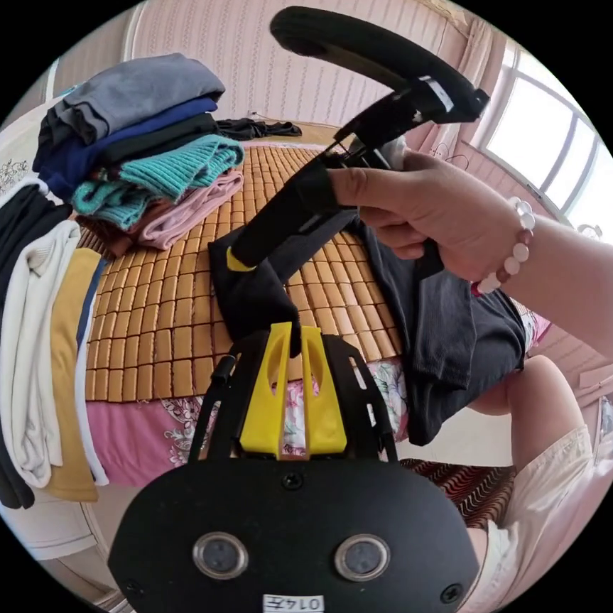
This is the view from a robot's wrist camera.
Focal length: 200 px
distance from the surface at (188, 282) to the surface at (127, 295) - 0.130 m
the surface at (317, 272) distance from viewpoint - 0.364 m
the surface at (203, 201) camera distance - 0.407 m
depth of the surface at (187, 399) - 0.217 m
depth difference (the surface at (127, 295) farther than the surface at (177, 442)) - 0.089 m
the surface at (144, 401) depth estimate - 0.200 m
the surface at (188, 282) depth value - 0.305 m
